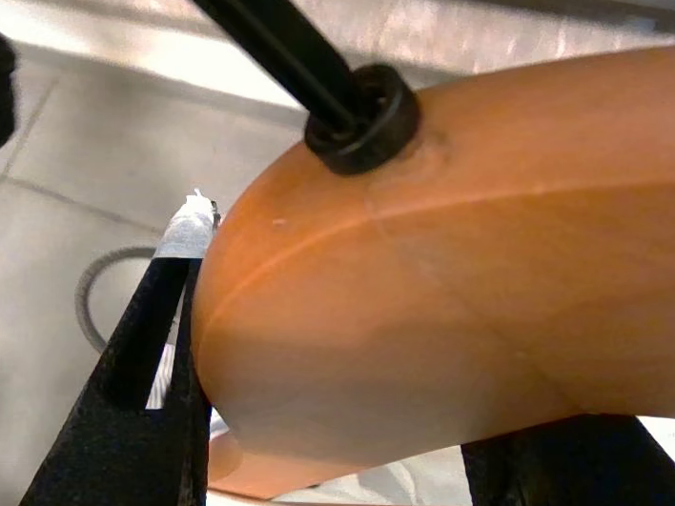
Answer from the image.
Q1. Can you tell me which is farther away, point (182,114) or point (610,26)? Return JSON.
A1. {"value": "point (182,114)"}

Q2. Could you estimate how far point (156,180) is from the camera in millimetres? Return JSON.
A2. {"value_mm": 1034}

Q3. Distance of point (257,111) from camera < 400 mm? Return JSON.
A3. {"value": false}

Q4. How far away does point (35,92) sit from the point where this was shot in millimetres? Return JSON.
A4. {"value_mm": 1142}

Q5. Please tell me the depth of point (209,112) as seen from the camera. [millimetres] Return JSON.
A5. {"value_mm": 1058}

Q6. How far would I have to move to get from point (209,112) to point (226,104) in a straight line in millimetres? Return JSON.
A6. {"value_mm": 61}

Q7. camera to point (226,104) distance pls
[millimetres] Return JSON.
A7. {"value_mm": 1011}

